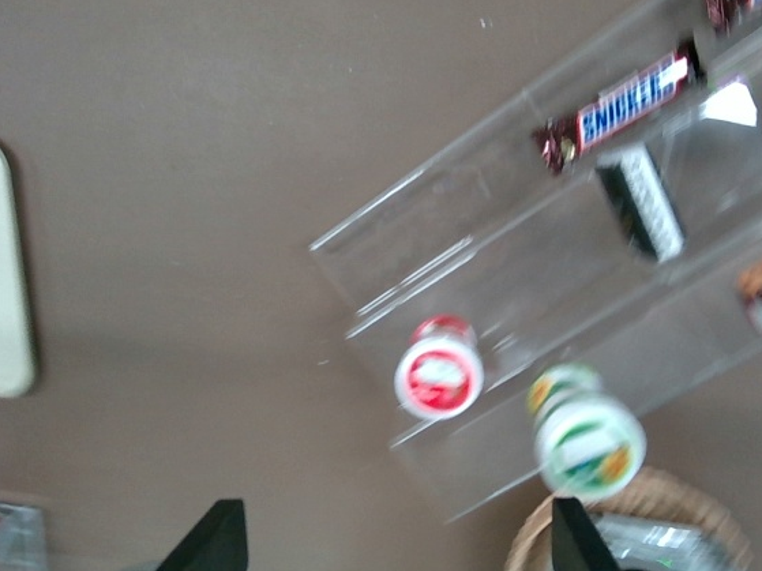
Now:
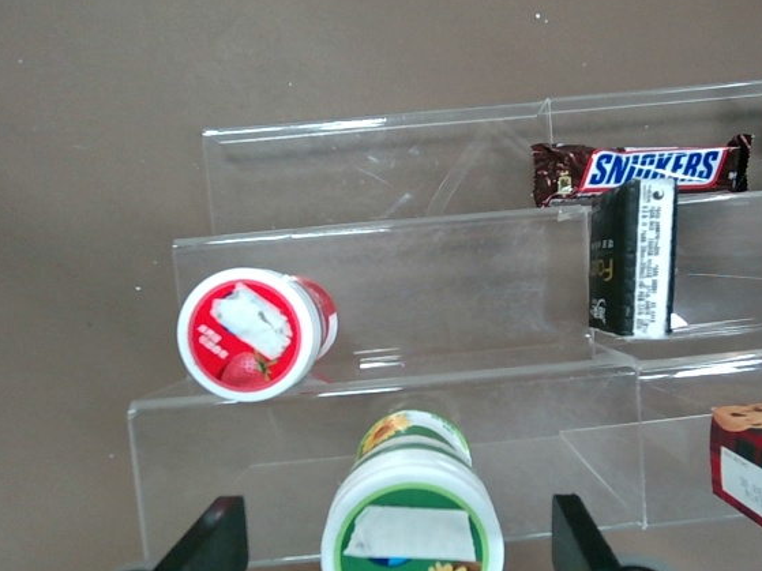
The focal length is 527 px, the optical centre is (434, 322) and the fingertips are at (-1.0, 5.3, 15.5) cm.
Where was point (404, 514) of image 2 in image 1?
[579, 440]
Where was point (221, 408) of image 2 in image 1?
[442, 421]
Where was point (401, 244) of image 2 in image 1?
[485, 264]
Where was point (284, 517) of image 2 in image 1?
[505, 461]
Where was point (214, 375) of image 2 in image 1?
[434, 408]
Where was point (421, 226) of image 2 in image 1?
[491, 244]
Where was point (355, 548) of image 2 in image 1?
[565, 465]
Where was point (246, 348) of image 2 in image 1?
[444, 388]
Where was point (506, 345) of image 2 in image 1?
[583, 289]
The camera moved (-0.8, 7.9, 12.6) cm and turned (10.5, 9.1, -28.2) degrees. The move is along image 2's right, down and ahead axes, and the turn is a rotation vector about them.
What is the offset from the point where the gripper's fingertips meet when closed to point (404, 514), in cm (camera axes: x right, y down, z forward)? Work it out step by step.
Same point in image 1: (579, 440)
Lens distortion: small
Corrected for the turn = (579, 440) rotated by (-10.5, -9.1, 28.2) degrees = (402, 578)
Disparity in y = 578 − 514 = 64 px
Pixels from centre = 578 − 322 = 256 px
Depth = (focal length × move down − pixels from centre × move ahead) / disparity = (527 × 7.9 − 256 × 12.6) / 64 = (4163.3 − 3225.6) / 64 = 937.7 / 64 = 14.7 cm
Right of the camera = (x − centre x) × depth / focal length = (404 − 434) × 14.7 / 527 = -0.8 cm
Down from the camera = (y − centre y) × depth / focal length = (514 − 322) × 14.7 / 527 = 5.4 cm
Offset = (right, down, depth) − fingertips = (-0.8, 5.4, 14.7) − (-1.0, 5.3, 15.5) = (0.2, 0.1, -0.8) cm
If I closed now, would that point be between the fingertips? yes
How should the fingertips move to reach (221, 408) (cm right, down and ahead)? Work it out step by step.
Same point in image 1: (442, 421)
Lens distortion: small
Corrected for the turn = (442, 421) rotated by (-10.5, -9.1, 28.2) degrees = (283, 495)
Disparity in y = 495 − 408 = 87 px
Pixels from centre = 495 − 322 = 173 px
Depth = (focal length × move down − pixels from centre × move ahead) / disparity = (527 × 7.9 − 173 × 12.6) / 87 = (4163.3 − 2179.8) / 87 = 1983.5 / 87 = 22.8 cm
Right of the camera = (x − centre x) × depth / focal length = (221 − 434) × 22.8 / 527 = -9.2 cm
Down from the camera = (y − centre y) × depth / focal length = (408 − 322) × 22.8 / 527 = 3.7 cm
Offset = (right, down, depth) − fingertips = (-9.2, 3.7, 22.8) − (-1.0, 5.3, 15.5) = (-8.2, -1.6, 7.3) cm
If I closed now, would that point be between the fingertips? no
